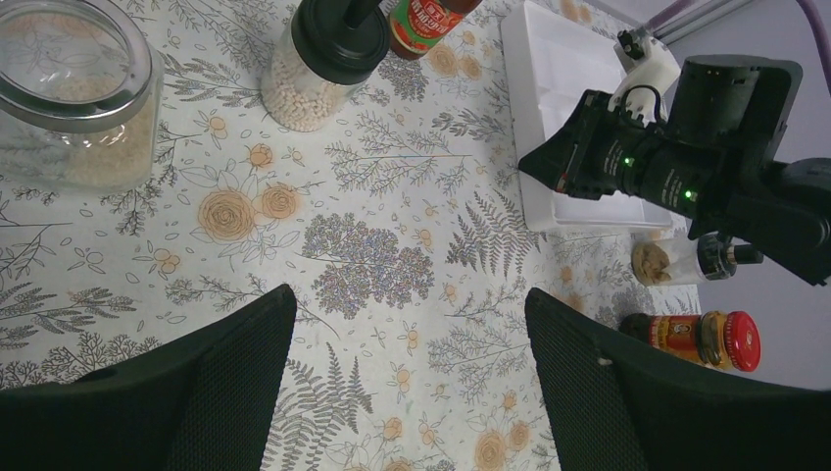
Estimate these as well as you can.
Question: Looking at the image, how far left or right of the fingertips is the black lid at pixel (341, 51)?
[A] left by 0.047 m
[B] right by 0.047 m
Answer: [A] left by 0.047 m

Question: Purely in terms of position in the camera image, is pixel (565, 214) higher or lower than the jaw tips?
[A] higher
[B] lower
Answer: [A] higher

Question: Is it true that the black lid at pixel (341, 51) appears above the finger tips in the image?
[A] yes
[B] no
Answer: [A] yes

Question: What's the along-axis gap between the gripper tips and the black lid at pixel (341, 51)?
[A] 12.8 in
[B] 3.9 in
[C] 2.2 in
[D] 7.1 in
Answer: [D] 7.1 in

